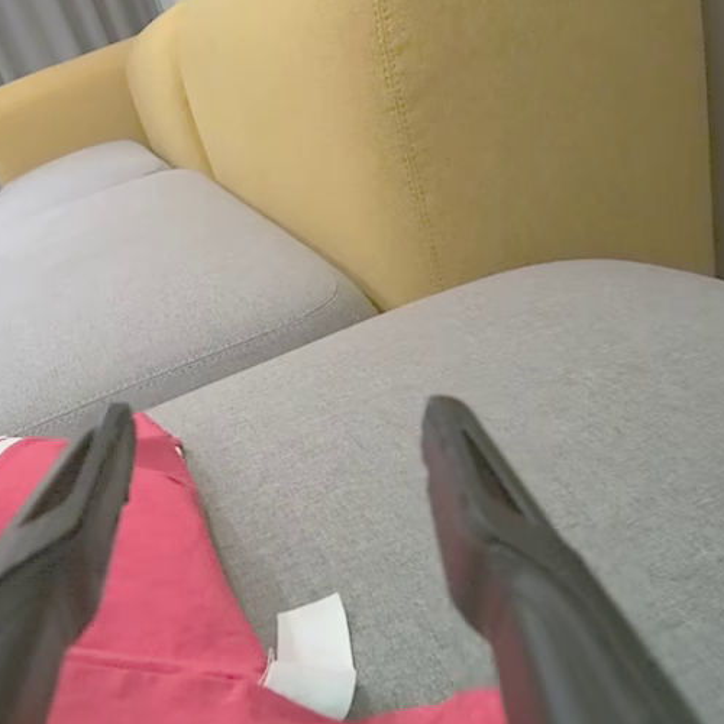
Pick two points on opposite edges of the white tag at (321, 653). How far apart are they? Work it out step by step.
Actual span ~ 2.7 cm
Edges: (277, 642), (353, 661)
Span in the image = sqrt((353 - 277)**2 + (661 - 642)**2) = 78 px
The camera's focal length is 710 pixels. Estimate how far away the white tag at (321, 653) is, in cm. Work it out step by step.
Distance from the camera = focal length * actual span / span in the image = 710 * 2.7 / 78 = 24.6 cm
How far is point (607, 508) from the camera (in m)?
0.262
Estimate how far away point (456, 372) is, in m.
0.379
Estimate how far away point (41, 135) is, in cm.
266.4
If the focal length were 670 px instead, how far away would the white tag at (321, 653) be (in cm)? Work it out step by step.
Distance from the camera = focal length * actual span / span in the image = 670 * 2.7 / 78 = 23.2 cm
